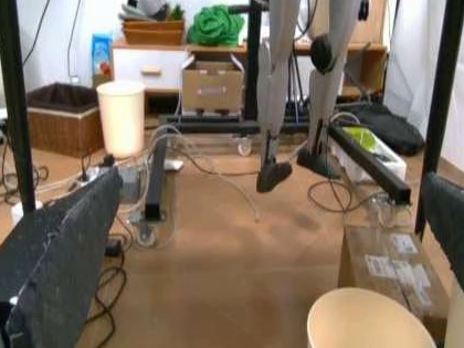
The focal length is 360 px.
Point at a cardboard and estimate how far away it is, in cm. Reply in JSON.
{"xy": [385, 262], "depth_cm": 89.6}
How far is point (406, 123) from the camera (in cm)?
221.3
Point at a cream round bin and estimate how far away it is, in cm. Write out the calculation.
Location: (119, 96)
Edge pixels: (101, 118), (143, 118)
Size in the image = 143 - 101 = 42 px
Actual size ≈ 20.9 cm
Depth = focal length * actual size / size in the image = 360 * 20.9 / 42 = 179.1 cm
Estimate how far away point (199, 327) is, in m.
1.002
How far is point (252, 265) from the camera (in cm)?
122.3
